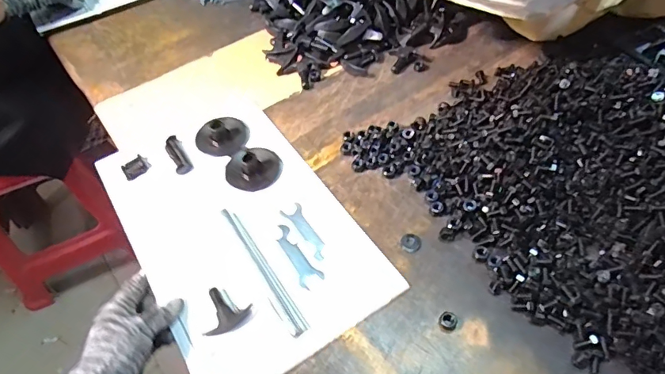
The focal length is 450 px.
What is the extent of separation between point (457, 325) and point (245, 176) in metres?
0.308

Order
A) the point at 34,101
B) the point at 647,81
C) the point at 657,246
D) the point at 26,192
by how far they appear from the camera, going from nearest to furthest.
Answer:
the point at 657,246
the point at 647,81
the point at 34,101
the point at 26,192

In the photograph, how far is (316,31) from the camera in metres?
0.715

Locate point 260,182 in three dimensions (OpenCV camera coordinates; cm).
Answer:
(-9.0, -0.5, 56.9)

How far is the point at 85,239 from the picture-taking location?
46.32 inches

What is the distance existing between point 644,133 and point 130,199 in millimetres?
612

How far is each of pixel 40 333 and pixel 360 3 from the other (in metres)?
1.212

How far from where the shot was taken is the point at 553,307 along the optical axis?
43.8 centimetres

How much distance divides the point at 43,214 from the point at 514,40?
4.873 ft

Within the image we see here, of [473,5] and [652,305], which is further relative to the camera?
[473,5]

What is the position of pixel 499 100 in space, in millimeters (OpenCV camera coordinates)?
(220, -114, 596)

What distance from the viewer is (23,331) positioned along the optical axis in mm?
1253

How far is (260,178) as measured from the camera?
0.576 m

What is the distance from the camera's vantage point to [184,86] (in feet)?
2.271

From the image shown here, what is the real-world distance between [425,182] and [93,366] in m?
0.390

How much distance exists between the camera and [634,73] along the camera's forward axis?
1.806 feet

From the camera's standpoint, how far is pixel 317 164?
586 mm

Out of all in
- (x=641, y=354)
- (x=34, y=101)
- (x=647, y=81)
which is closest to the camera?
(x=641, y=354)

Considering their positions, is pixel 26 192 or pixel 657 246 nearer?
pixel 657 246

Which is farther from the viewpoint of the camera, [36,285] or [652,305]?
[36,285]

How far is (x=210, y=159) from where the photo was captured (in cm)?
59.5

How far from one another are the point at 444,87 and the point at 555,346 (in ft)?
1.250

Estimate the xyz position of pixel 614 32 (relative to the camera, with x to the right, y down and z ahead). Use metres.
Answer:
(0.441, -0.241, 0.707)
